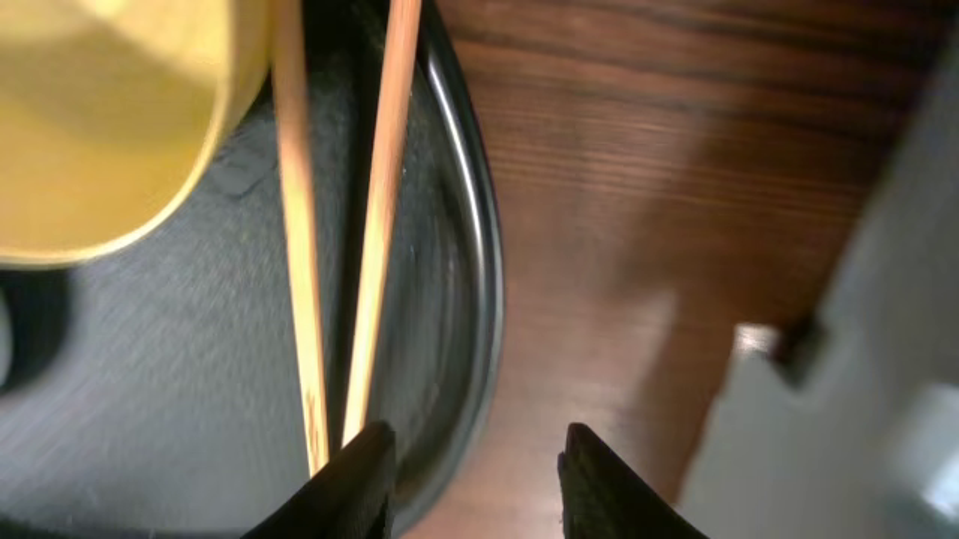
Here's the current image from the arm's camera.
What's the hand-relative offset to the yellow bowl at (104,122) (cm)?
Left 9.7 cm, then up 5.4 cm, then forward 5.7 cm

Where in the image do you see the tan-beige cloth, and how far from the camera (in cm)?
I can't see the tan-beige cloth here.

